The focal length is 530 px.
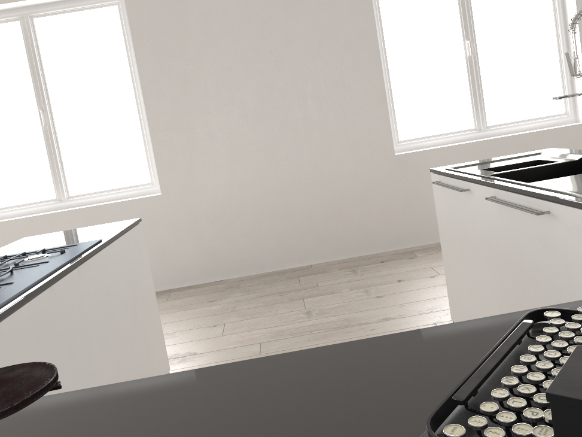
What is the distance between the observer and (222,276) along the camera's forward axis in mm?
4680

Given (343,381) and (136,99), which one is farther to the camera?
(136,99)

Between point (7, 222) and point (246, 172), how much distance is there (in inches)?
81.7

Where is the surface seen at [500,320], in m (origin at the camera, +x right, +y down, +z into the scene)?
(0.29, 0.14, 0.75)

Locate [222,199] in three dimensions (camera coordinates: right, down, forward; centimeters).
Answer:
(-59, -16, 457)

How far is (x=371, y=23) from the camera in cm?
439

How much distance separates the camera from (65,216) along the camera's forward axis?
4532 millimetres

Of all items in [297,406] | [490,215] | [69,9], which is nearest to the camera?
[297,406]

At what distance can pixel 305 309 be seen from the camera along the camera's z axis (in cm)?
357

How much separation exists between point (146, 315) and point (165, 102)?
246 centimetres

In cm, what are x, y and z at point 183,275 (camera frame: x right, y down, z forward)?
(-93, 49, 466)

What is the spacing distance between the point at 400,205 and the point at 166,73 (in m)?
2.31

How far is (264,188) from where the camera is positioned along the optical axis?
180 inches

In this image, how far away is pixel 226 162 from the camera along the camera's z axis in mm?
4523

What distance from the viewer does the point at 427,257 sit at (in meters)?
4.29

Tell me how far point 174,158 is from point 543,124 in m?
3.33

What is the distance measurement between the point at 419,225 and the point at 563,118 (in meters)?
1.65

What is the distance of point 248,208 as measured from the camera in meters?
4.59

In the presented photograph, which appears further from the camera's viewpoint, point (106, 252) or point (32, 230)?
point (32, 230)

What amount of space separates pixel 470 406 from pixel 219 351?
2.70 metres

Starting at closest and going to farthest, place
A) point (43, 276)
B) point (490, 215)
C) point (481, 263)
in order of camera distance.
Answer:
point (43, 276), point (490, 215), point (481, 263)

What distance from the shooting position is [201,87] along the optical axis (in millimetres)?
4409

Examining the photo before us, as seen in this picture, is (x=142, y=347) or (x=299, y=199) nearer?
(x=142, y=347)
